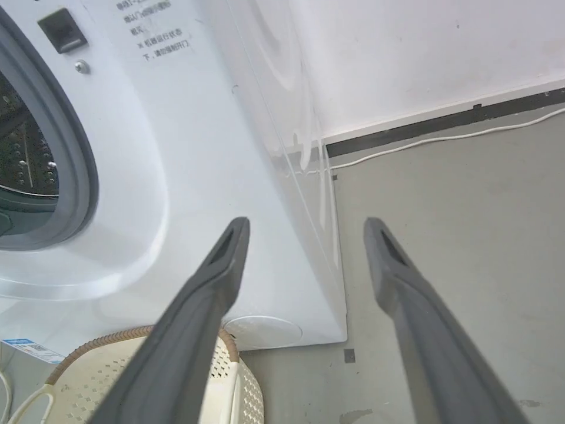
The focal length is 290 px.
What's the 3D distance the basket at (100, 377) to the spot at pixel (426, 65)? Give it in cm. 87.2 centimetres
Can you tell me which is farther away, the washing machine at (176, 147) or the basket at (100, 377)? the basket
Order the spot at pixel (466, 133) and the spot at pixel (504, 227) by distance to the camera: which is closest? the spot at pixel (504, 227)
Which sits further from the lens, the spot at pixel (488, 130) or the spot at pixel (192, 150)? the spot at pixel (488, 130)
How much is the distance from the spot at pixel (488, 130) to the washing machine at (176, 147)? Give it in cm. 76.0 centimetres
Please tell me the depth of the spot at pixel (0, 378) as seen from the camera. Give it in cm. 65.1 centimetres
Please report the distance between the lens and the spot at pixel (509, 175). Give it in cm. 56.9 centimetres
